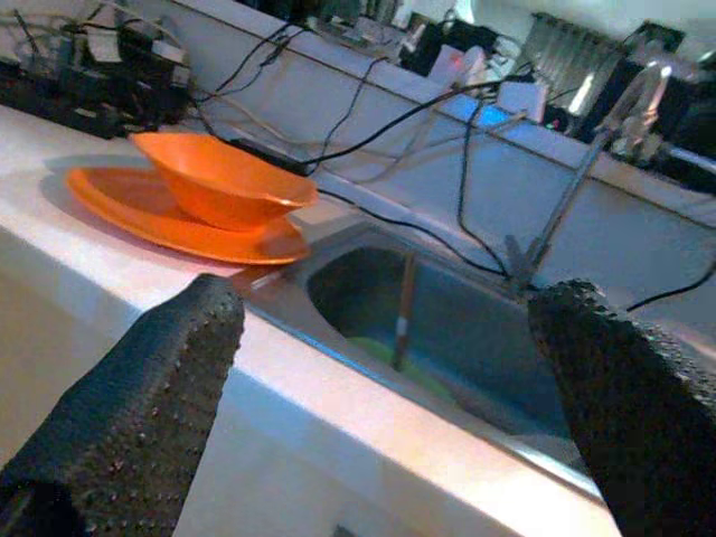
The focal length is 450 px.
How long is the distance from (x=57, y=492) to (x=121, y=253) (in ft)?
1.176

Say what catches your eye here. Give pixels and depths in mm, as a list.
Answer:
- upright utensil [403, 304]: 678 mm

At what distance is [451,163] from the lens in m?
0.747

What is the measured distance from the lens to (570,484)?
31.5cm

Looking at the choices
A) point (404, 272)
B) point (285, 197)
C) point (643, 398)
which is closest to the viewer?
point (643, 398)

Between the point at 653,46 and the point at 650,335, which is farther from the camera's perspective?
the point at 653,46

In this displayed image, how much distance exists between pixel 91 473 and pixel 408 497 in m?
0.258

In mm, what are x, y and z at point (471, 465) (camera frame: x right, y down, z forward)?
(75, 134, 294)

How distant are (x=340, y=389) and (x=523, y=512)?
0.451 ft

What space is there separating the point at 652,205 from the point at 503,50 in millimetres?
339

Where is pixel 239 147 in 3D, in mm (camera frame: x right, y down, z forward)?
(-210, -206, 792)

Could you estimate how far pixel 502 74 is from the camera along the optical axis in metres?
0.730

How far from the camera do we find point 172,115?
2.703ft

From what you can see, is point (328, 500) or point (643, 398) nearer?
point (643, 398)

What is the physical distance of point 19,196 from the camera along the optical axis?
15.26 inches

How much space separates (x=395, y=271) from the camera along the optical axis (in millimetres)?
682

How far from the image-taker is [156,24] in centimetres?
84.3

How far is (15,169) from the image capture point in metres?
0.430
